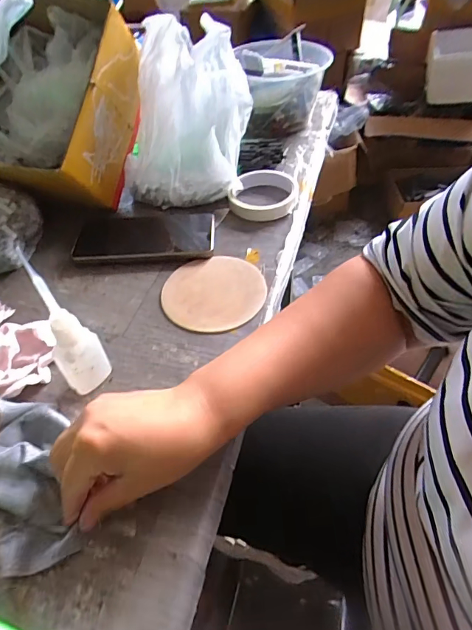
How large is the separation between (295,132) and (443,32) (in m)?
1.07

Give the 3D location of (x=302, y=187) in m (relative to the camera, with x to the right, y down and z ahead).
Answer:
(0.088, -0.169, 0.562)

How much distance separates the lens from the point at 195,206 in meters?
0.55

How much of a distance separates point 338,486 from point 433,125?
1425 mm

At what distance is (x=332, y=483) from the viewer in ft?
1.83

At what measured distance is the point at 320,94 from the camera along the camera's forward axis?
0.70 metres

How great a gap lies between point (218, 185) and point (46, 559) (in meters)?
0.42

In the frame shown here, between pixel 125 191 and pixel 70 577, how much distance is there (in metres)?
0.43

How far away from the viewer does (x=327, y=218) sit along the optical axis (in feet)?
5.13

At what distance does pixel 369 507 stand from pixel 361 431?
0.14 metres

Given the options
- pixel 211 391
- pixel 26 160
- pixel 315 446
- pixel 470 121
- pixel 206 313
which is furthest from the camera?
pixel 470 121

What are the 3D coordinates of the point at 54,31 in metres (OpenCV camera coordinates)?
(-0.203, -0.316, 0.471)

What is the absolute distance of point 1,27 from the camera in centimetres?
41.1

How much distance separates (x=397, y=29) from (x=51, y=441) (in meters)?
2.14

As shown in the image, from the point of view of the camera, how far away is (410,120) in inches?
59.46

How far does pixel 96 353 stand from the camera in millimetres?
352

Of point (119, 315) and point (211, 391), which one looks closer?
point (211, 391)

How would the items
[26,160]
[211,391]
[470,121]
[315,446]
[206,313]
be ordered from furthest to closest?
[470,121]
[315,446]
[26,160]
[206,313]
[211,391]

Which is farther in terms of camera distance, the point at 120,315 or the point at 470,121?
the point at 470,121

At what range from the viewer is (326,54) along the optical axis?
0.60 metres

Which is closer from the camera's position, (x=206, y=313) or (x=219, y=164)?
(x=206, y=313)

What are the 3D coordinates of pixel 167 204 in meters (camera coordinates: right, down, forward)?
(-0.087, -0.141, 0.539)

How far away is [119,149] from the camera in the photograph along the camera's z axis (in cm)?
51.9
